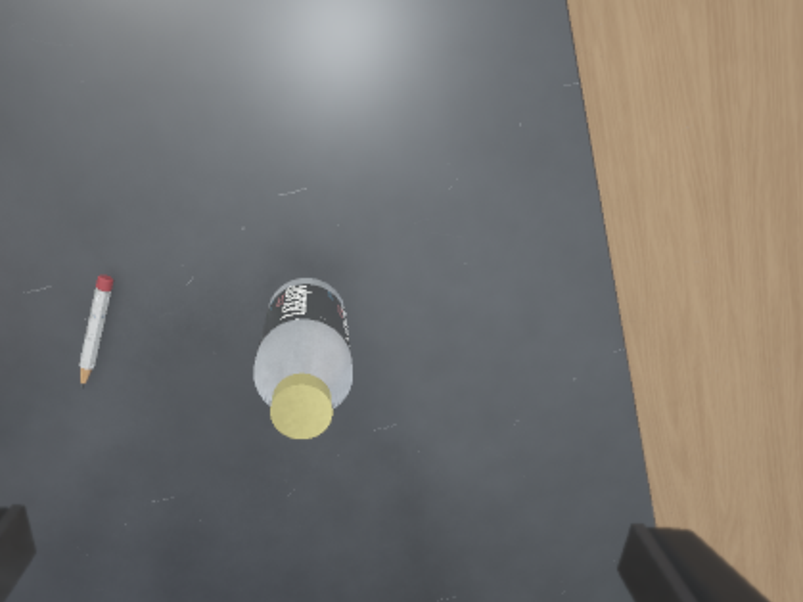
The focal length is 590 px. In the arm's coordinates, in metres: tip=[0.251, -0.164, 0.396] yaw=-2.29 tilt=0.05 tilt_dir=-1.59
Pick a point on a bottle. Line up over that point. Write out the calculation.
Bottle: at (303, 357)
Where the gripper would land: (320, 204)
Gap right in the picture ≈ -0.007 m
Gap up in the picture ≈ -0.058 m
Picture right, in the arm's axes = (cos(yaw), sin(yaw)) = (cos(-2.29), sin(-2.29)) = (-0.659, -0.752)
Picture up, in the arm's axes = (-sin(yaw), cos(yaw)) = (0.752, -0.659)
Move = gap right · picture right + gap up · picture up = -0.007 · (-0.659, -0.752) + (-0.058) · (0.752, -0.659) = (-0.039, 0.043) m
Target = tip + move = (0.251, -0.164) + (-0.039, 0.043) = (0.212, -0.121) m
Length of the move = √((-0.039)² + 0.043²) = 0.058 m
Lined up to begin with (within 0.02 m)? 0.058 ≥ 0.02, so no
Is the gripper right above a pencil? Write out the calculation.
Pencil: at (94, 326)
Where the gripper would land: (320, 204)
Gap right in the picture ≈ -0.154 m
Gap up in the picture ≈ -0.084 m
Picture right, in the arm's axes = (cos(yaw), sin(yaw)) = (cos(-2.29), sin(-2.29)) = (-0.659, -0.752)
Picture up, in the arm's axes = (-sin(yaw), cos(yaw)) = (0.752, -0.659)
Move = gap right · picture right + gap up · picture up = -0.154 · (-0.659, -0.752) + (-0.084) · (0.752, -0.659) = (0.038, 0.171) m
Target = tip + move = (0.251, -0.164) + (0.038, 0.171) = (0.289, 0.007) m
Length of the move = √(0.038² + 0.171²) = 0.175 m
Lined up (within 0.02 m)? 0.175 ≥ 0.02, so no
